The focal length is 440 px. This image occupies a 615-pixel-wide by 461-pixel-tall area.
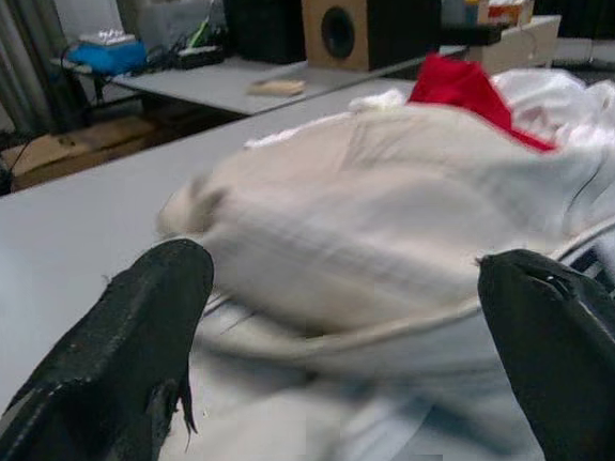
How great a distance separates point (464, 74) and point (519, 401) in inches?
16.20

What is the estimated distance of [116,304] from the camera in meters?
0.07

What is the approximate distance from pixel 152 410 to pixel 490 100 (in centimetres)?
42.8

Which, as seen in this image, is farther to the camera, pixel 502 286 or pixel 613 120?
pixel 613 120

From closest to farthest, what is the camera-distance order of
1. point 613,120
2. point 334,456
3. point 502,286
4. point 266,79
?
point 502,286
point 334,456
point 613,120
point 266,79

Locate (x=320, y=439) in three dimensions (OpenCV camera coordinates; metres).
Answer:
(0.005, 0.087, 0.180)

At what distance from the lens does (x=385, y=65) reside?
3.142 feet

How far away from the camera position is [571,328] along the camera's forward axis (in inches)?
2.75

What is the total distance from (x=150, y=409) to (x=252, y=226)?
5.01 inches

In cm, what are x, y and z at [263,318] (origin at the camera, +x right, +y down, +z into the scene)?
(-2.2, 4.3, 21.5)

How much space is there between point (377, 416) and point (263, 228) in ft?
0.30

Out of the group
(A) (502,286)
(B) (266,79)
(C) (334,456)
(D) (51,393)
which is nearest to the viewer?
(D) (51,393)

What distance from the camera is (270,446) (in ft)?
0.59

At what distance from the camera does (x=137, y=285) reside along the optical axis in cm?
7.5

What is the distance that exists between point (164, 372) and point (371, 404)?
0.13 meters

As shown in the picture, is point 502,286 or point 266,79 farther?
point 266,79

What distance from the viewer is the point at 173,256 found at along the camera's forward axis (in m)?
0.09

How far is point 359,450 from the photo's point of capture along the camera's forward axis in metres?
0.17

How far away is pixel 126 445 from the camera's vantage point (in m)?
0.06

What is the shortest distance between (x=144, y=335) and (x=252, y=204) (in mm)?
129

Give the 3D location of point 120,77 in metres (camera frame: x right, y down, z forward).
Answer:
(-0.517, -0.422, 1.201)

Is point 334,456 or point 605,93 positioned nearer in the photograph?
point 334,456

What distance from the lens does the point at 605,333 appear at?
0.07 m
